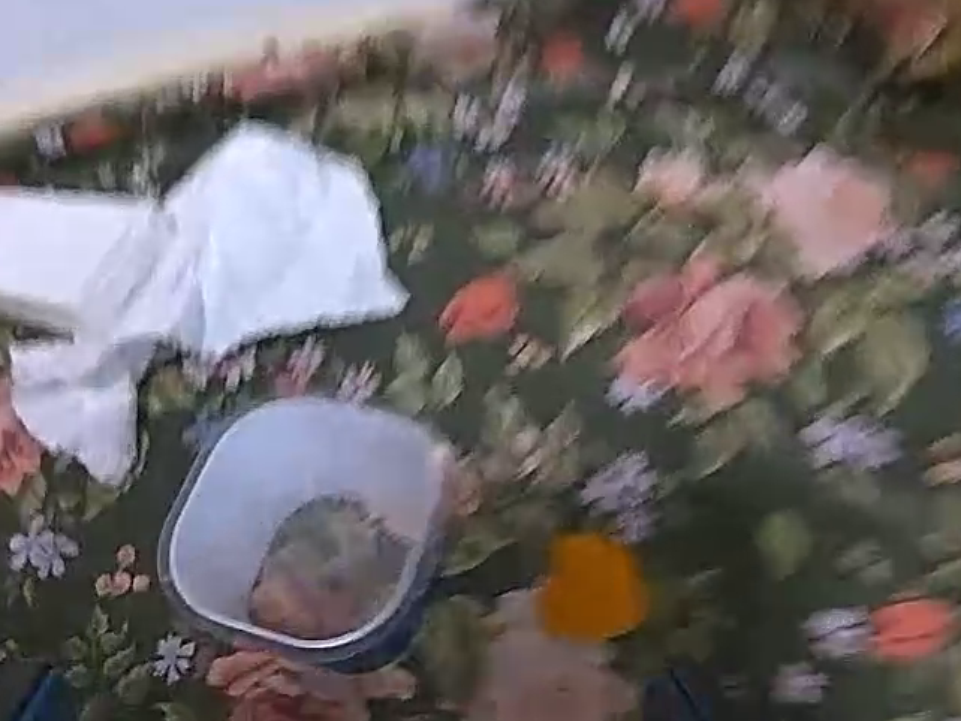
If a crop box centered on the crumpled white tissue at column 229, row 280 were slid until it was centered on the orange scrap at column 596, row 587, would it slide right or left?
Answer: right
If you listed the objects in the order a Hebrew reader scans a line, which comes last, the crumpled white tissue at column 229, row 280 or the orange scrap at column 596, row 587?
Answer: the crumpled white tissue
In the picture, is moving to the flat white box at column 12, row 258 from the centre a move towards or away from the right edge?
Answer: away from
